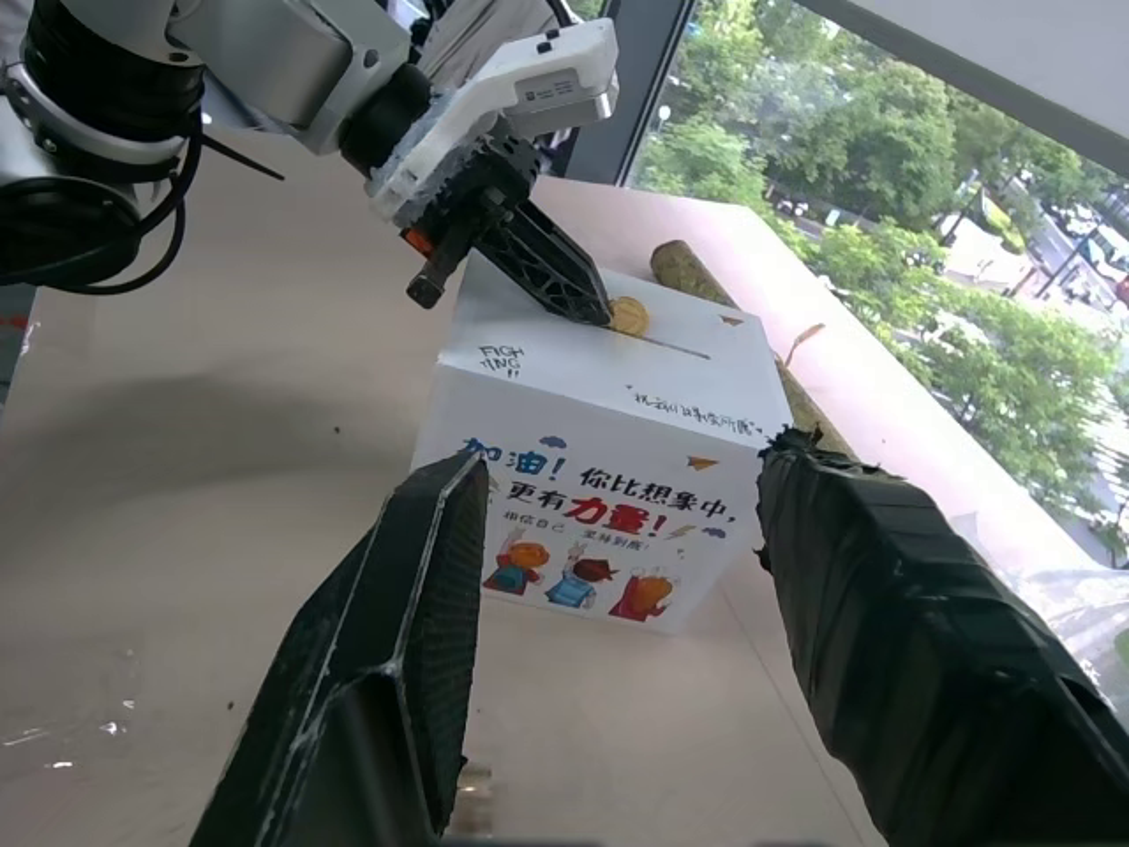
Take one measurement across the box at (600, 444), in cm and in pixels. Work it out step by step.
True size: about 18.7 cm
Edge pixels: (561, 609), (639, 281)
Apparent size = sqrt((639 - 561)^2 + (609 - 281)^2) = 337 px
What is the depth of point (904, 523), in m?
0.07
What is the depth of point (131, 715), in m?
0.28
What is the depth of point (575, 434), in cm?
31.7
